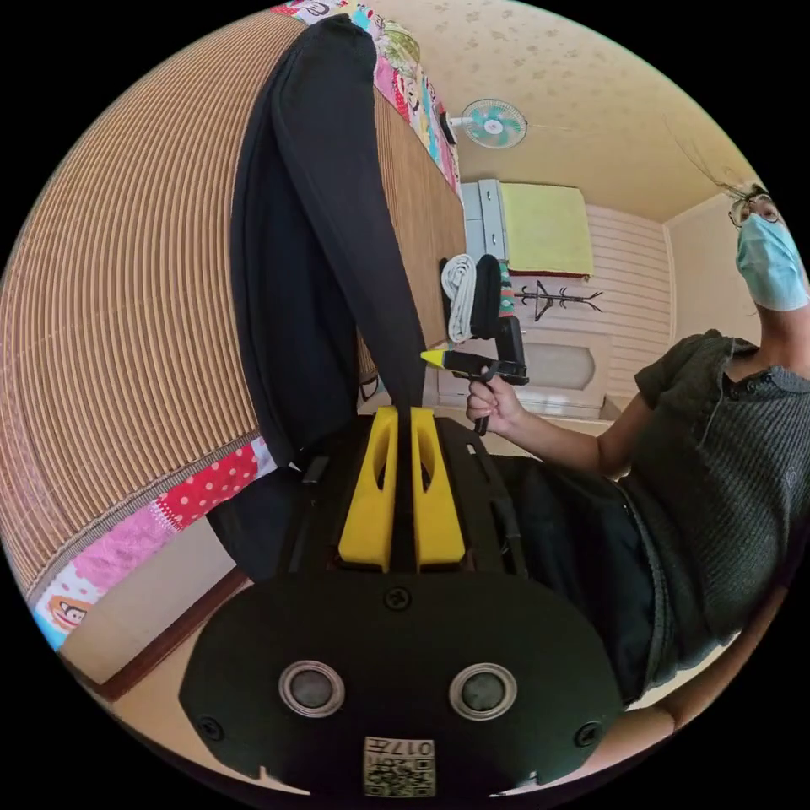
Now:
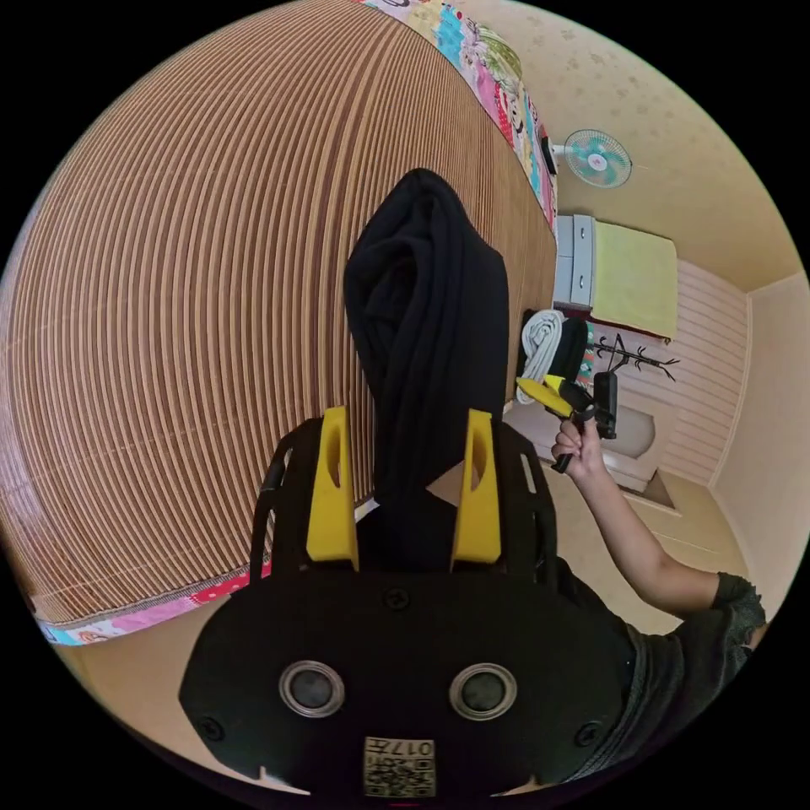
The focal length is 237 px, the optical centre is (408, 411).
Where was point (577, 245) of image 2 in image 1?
[485, 207]
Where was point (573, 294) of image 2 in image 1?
[487, 251]
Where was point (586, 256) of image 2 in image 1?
[496, 216]
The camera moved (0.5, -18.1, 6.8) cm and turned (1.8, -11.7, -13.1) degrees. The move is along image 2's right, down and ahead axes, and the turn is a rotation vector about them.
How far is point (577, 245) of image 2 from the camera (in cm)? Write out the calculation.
Match in image 1: (485, 207)
Lens distortion: too large to triangulate
Depth by eye ≈ 149.7 cm
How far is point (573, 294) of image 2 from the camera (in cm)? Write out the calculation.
Match in image 1: (487, 251)
Lens distortion: too large to triangulate
Depth by eye ≈ 168.5 cm
